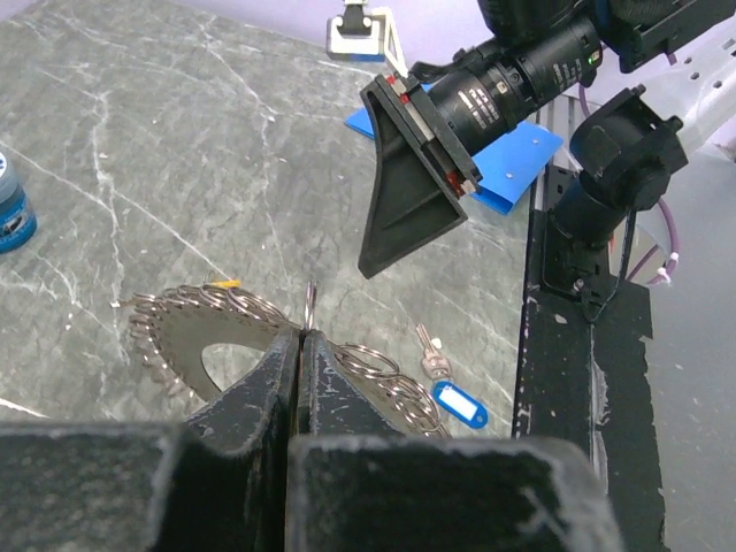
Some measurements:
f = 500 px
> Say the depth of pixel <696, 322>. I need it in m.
I'd say 0.52 m.
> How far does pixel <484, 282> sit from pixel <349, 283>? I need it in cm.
It comes to 14 cm.
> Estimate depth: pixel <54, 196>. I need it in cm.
I'd estimate 45 cm.
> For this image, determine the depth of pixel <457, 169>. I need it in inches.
The camera is 13 in from pixel <457, 169>.
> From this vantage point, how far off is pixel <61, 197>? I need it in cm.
45 cm or so.
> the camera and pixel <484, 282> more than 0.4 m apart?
yes
